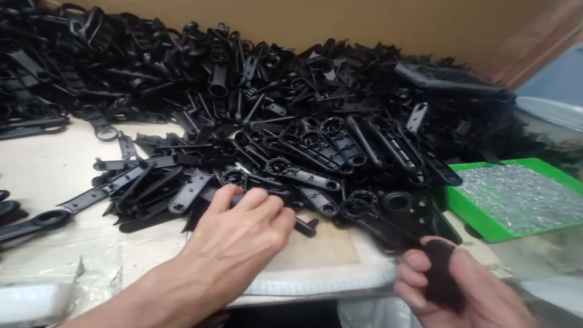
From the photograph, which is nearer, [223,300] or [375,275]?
[223,300]

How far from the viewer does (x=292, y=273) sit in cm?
22.4

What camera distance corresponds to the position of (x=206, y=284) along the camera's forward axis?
0.436 ft

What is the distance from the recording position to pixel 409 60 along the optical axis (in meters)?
0.567

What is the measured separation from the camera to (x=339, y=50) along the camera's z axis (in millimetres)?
567

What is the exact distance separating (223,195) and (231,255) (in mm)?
67

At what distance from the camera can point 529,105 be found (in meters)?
0.566

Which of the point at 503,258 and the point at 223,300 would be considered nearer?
the point at 223,300

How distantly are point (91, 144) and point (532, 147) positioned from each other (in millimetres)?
795

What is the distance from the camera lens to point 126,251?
7.96 inches

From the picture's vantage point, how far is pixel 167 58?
356 mm

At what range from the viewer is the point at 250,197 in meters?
0.187

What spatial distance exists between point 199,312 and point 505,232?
38.4 centimetres

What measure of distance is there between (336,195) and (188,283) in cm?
20.7

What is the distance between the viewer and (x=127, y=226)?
21.1 centimetres

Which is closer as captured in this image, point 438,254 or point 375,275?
point 438,254

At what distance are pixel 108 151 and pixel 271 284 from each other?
13.07 inches

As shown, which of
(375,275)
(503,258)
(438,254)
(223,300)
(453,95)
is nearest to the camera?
(223,300)

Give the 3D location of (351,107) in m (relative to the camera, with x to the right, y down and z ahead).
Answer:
(0.096, -0.123, 0.416)

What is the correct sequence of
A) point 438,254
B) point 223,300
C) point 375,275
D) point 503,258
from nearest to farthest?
point 223,300 → point 438,254 → point 375,275 → point 503,258

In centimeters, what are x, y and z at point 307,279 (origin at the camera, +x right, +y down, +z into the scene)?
(1.5, 15.5, 22.2)

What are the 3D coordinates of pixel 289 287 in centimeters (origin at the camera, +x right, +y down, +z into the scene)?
(-0.3, 16.0, 21.1)

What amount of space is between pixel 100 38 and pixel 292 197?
42.9 centimetres
